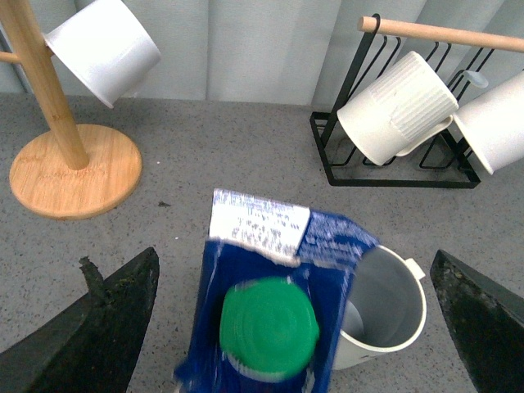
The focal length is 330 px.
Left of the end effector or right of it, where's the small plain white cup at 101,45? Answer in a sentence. The small plain white cup at 101,45 lies to the gripper's left.
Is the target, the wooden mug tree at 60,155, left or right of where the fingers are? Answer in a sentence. With respect to the fingers, the wooden mug tree at 60,155 is located on the left.
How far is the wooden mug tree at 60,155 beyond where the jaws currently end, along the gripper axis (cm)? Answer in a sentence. The approach depth from the fingertips to the wooden mug tree at 60,155 is about 25.7 centimetres.
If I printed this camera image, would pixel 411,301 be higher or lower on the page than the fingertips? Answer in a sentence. In the camera image, pixel 411,301 appears lower than the fingertips.
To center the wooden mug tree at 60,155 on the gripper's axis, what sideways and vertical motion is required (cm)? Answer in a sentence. Aligning the claw with the wooden mug tree at 60,155 in the gripper frame takes 23.1 centimetres left and 6.7 centimetres down.
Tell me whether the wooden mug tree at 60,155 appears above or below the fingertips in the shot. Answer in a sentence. In the shot, the wooden mug tree at 60,155 is above the fingertips.
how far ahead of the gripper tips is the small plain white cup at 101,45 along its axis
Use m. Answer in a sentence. Ignoring sideways offset, the small plain white cup at 101,45 is ahead of the fingertips along the approach axis by 0.203 metres.
